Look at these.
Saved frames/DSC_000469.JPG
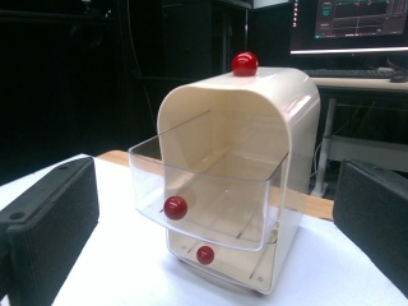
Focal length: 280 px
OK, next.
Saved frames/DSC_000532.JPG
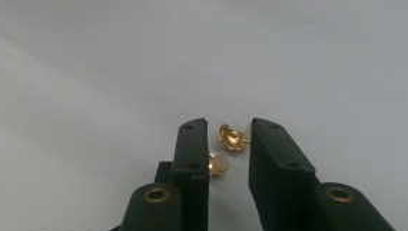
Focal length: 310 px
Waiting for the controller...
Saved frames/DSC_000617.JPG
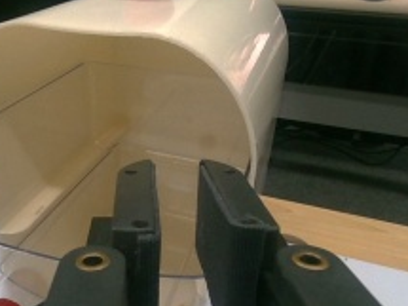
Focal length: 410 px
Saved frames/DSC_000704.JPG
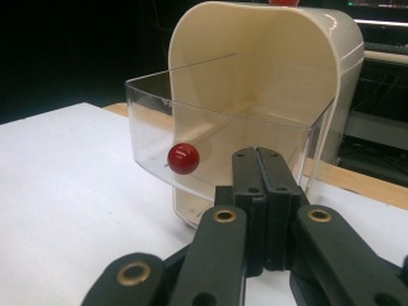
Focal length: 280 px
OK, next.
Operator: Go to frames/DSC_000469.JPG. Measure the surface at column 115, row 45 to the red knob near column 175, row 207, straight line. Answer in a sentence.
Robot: The 3D distance between the surface at column 115, row 45 and the red knob near column 175, row 207 comes to 1.554 metres.
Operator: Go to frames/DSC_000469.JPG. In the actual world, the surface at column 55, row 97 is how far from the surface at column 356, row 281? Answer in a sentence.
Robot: The distance from the surface at column 55, row 97 to the surface at column 356, row 281 is 1.366 metres.
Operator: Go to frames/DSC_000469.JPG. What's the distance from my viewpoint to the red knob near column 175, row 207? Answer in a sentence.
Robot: The camera sees the red knob near column 175, row 207 at a depth of 0.195 metres.
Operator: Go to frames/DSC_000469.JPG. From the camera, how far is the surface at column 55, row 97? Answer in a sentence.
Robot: Judging by eye, the surface at column 55, row 97 is 1.277 metres from the camera.
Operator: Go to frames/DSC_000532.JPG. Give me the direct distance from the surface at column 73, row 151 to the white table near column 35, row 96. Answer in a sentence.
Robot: A string stretched from the surface at column 73, row 151 to the white table near column 35, row 96 would measure 0.032 metres.
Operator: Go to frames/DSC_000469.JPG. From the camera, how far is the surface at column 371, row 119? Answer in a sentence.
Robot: The surface at column 371, row 119 appears at a camera distance of 1.780 metres.
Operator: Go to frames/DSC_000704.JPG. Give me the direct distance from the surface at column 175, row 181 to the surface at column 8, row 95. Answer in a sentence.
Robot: The real-world distance between the surface at column 175, row 181 and the surface at column 8, row 95 is approximately 1.222 metres.
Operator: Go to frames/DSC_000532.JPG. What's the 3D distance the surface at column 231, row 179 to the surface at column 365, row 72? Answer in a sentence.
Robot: A string stretched from the surface at column 231, row 179 to the surface at column 365, row 72 would measure 0.100 metres.
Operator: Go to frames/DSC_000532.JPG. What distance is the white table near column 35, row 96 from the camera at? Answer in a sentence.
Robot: The depth of the white table near column 35, row 96 is 0.131 metres.
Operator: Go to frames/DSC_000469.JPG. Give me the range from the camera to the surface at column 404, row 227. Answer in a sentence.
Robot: The surface at column 404, row 227 sits 0.072 metres from the camera.
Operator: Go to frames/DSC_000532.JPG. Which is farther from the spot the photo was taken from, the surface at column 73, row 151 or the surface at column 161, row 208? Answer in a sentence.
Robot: Of the surface at column 73, row 151 and the surface at column 161, row 208, the one sitting further away is the surface at column 73, row 151.
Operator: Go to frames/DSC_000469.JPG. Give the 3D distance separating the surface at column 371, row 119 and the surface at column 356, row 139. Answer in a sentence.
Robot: The real-world distance between the surface at column 371, row 119 and the surface at column 356, row 139 is approximately 0.286 metres.
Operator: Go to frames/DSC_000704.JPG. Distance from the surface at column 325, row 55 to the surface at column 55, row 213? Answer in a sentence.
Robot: The actual distance between the surface at column 55, row 213 and the surface at column 325, row 55 is close to 0.332 metres.
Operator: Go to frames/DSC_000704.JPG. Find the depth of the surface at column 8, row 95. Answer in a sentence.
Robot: Judging by eye, the surface at column 8, row 95 is 1.122 metres from the camera.
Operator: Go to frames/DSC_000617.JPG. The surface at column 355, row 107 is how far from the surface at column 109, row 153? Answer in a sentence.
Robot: The segment joining the surface at column 109, row 153 and the surface at column 355, row 107 has a length of 1.474 metres.
